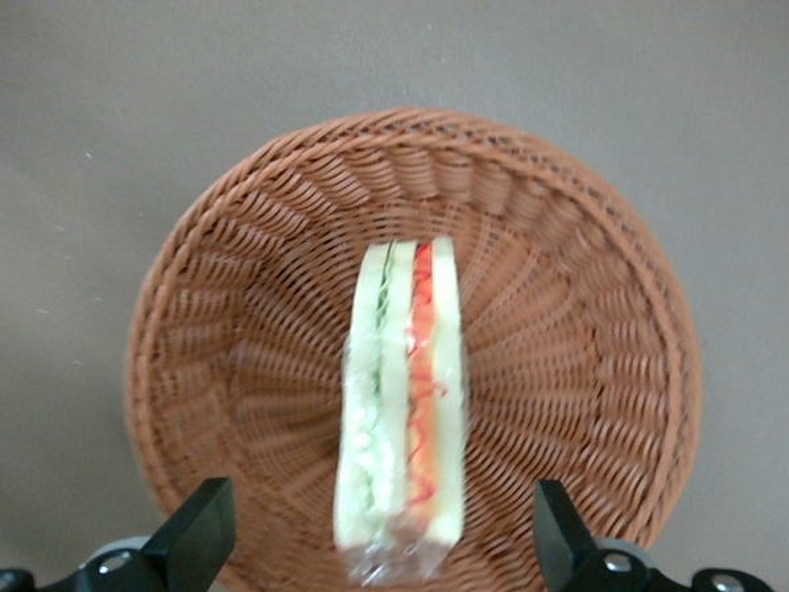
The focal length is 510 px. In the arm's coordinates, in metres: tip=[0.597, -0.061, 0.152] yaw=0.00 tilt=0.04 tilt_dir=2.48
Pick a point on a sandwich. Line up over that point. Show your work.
Sandwich: pixel (403, 397)
Going straight down, the gripper lands at: (397, 441)
Gap right in the image ≈ 0.002 m
Gap up in the image ≈ 0.014 m
Image right, in the arm's axes = (cos(yaw), sin(yaw)) = (cos(0.00), sin(0.00)) = (1.000, 0.000)
Image up, in the arm's axes = (-sin(yaw), cos(yaw)) = (0.000, 1.000)
Move = gap right × image right + gap up × image up = 0.002 × (1.000, 0.000) + 0.014 × (0.000, 1.000) = (0.002, 0.014) m
Goal = tip + move = (0.597, -0.061) + (0.002, 0.014) = (0.599, -0.047) m
Distance to move = √(0.002² + 0.014²) = 0.014 m
Lined up already (within 0.02 m)? 0.014 < 0.02, so yes
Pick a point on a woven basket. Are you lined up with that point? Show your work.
Woven basket: pixel (568, 264)
Going straight down, the gripper lands at: (397, 441)
Gap right in the image ≈ 0.088 m
Gap up in the image ≈ 0.066 m
Image right, in the arm's axes = (cos(yaw), sin(yaw)) = (cos(0.00), sin(0.00)) = (1.000, 0.000)
Image up, in the arm's axes = (-sin(yaw), cos(yaw)) = (0.000, 1.000)
Move = gap right × image right + gap up × image up = 0.088 × (1.000, 0.000) + 0.066 × (0.000, 1.000) = (0.088, 0.066) m
Goal = tip + move = (0.597, -0.061) + (0.088, 0.066) = (0.685, 0.005) m
Distance to move = √(0.088² + 0.066²) = 0.110 m
Lined up (within 0.02 m)? 0.110 ≥ 0.02, so no
